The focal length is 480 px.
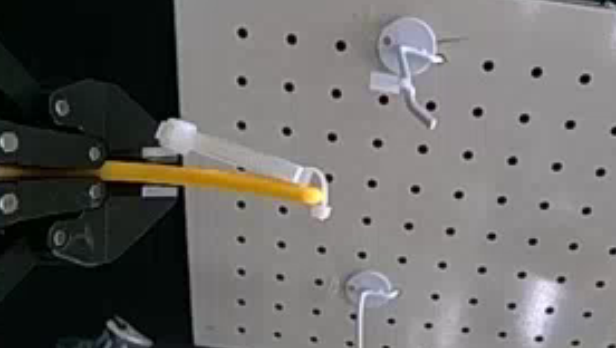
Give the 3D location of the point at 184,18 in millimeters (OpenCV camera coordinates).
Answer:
(-71, -90, 290)

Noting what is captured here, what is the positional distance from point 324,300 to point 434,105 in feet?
0.56

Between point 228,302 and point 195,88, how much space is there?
16.9 cm

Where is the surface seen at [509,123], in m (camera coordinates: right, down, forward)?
(0.124, -0.031, 0.284)

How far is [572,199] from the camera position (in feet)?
0.98

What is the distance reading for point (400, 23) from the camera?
10.48 inches

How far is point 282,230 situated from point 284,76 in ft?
0.36

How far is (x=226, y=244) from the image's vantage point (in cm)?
35.8

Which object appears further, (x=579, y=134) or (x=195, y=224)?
(x=195, y=224)

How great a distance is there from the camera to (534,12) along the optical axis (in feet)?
0.83

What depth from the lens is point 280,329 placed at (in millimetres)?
387

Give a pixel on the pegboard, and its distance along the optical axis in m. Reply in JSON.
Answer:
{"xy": [501, 264], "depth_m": 0.329}

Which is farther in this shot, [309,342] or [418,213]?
[309,342]

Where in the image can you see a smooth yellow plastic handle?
(219,179)

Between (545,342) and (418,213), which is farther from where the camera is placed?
(545,342)

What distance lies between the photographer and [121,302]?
0.49m

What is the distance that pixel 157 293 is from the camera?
0.47 meters

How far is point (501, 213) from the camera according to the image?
0.31 metres

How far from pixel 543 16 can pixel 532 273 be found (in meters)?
0.18
